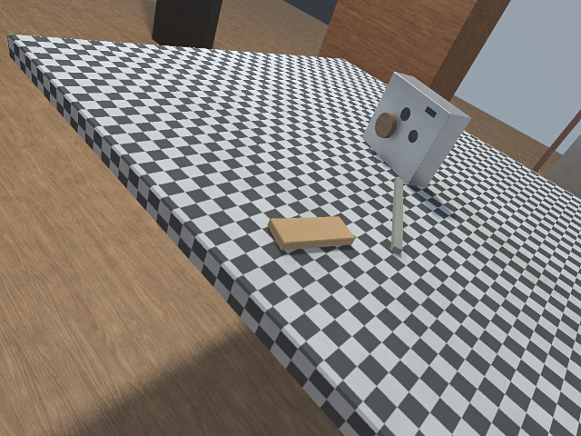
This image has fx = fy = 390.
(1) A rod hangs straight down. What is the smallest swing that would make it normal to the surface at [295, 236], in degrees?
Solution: 1
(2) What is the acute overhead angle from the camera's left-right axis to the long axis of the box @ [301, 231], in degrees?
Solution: 26
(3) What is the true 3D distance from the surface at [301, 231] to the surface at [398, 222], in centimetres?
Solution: 13
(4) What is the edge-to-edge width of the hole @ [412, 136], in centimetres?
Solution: 2
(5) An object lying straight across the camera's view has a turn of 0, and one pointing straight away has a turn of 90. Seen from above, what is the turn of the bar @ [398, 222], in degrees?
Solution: 75
